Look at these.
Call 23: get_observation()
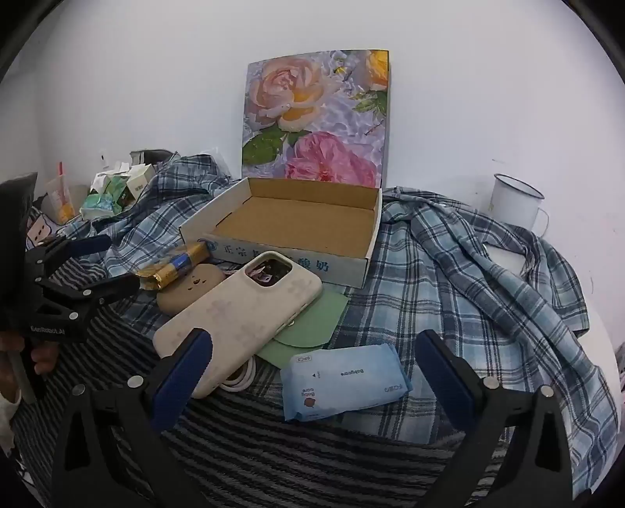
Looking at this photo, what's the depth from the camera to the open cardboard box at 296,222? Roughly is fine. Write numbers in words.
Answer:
Thirty-five centimetres
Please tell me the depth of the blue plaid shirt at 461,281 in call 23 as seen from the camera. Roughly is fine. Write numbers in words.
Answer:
Twenty-three centimetres
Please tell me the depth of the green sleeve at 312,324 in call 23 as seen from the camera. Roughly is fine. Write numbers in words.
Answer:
Nineteen centimetres
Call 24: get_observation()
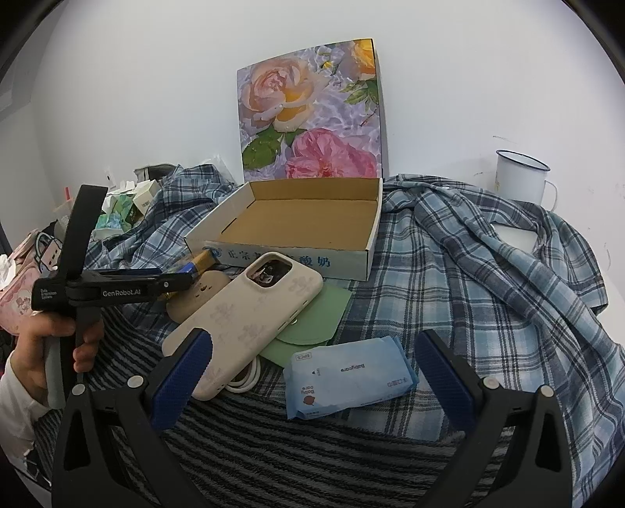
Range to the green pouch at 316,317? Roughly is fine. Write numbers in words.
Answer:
Twenty centimetres
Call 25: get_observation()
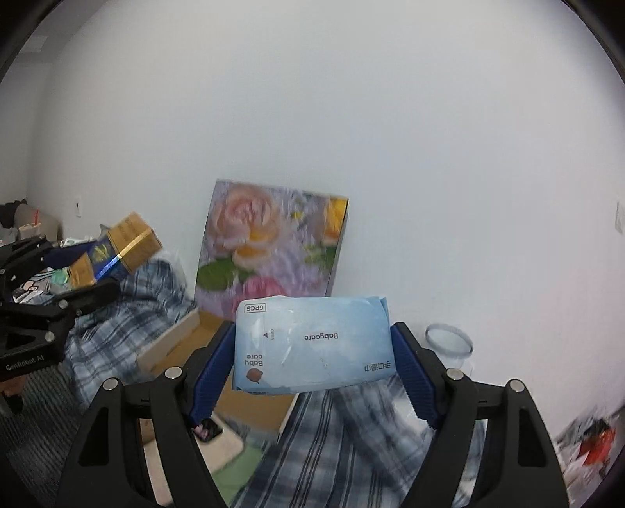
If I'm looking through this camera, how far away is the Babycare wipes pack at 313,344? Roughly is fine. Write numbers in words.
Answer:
Ten centimetres
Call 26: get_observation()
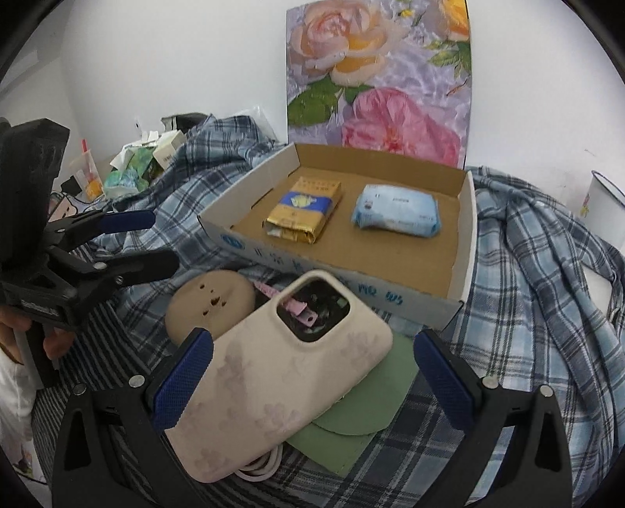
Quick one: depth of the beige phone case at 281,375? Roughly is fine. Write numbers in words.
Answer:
Eleven centimetres
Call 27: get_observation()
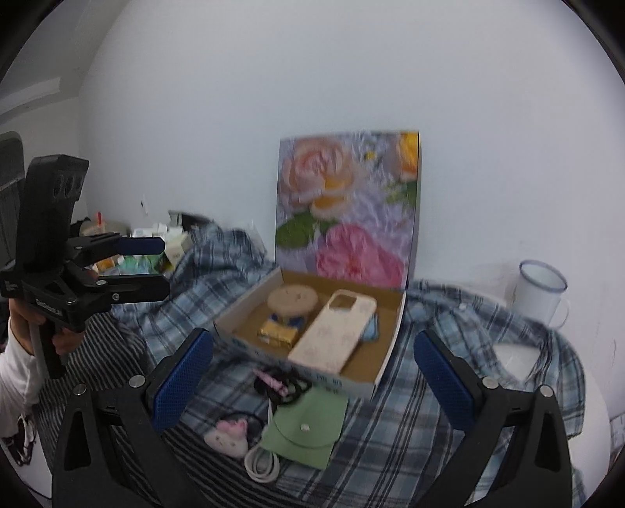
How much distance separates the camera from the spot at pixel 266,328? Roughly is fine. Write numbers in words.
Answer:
Thirty-four centimetres
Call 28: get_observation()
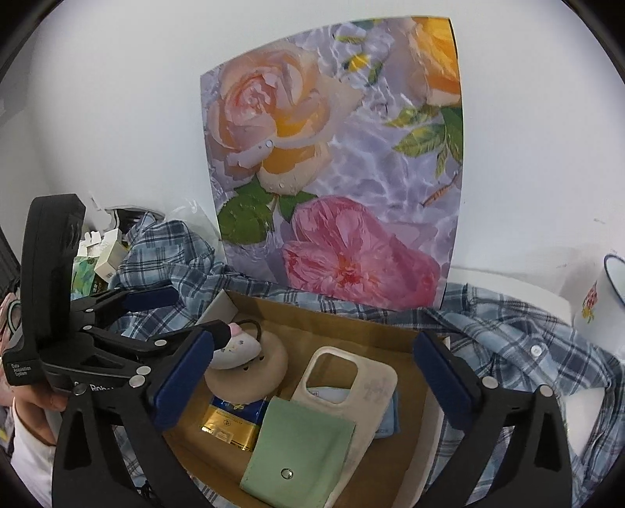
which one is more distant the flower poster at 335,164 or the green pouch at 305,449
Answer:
The flower poster
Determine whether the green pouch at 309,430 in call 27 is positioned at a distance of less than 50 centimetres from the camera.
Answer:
Yes
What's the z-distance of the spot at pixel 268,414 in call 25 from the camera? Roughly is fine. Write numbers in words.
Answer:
Thirty centimetres
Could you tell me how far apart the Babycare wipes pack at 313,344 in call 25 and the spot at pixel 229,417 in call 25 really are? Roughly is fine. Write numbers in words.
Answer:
Twenty-four centimetres
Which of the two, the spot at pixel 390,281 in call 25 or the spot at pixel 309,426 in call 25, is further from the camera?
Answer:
The spot at pixel 390,281 in call 25
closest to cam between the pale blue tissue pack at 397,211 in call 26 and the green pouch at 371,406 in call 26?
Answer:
The green pouch
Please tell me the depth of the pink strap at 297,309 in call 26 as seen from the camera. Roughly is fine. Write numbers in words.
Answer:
Fourteen centimetres
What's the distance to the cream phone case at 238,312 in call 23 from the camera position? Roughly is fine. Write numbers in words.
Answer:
Eighteen centimetres
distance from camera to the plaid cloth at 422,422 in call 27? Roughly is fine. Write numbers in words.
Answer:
Twenty centimetres
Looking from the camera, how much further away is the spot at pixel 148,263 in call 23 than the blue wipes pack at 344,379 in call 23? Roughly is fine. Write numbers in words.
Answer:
Fifteen centimetres
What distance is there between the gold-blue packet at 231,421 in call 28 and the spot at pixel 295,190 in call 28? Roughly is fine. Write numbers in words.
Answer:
Twenty-three centimetres
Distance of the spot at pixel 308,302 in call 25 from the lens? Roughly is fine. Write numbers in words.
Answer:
Eleven centimetres
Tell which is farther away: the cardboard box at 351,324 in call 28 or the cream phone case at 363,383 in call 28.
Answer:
The cardboard box
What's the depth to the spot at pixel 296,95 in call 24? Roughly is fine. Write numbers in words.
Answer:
Thirty-eight centimetres
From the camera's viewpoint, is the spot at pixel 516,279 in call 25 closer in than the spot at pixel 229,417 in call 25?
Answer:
No
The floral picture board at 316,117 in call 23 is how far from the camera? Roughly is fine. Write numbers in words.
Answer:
Thirty-nine centimetres
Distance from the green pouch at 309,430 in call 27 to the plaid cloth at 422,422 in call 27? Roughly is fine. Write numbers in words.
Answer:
Twelve centimetres
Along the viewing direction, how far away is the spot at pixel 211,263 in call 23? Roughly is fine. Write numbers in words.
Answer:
Twenty-nine centimetres
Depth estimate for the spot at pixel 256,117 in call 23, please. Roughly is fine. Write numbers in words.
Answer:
Forty-three centimetres
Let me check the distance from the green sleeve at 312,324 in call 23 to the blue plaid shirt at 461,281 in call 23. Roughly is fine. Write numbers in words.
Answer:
Seventeen centimetres
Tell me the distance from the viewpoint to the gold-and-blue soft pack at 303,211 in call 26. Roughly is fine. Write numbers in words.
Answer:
Twenty-three centimetres
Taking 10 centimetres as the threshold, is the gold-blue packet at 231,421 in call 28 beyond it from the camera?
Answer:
Yes
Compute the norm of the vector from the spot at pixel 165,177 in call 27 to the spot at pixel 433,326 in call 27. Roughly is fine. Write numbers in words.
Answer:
Ninety-five centimetres
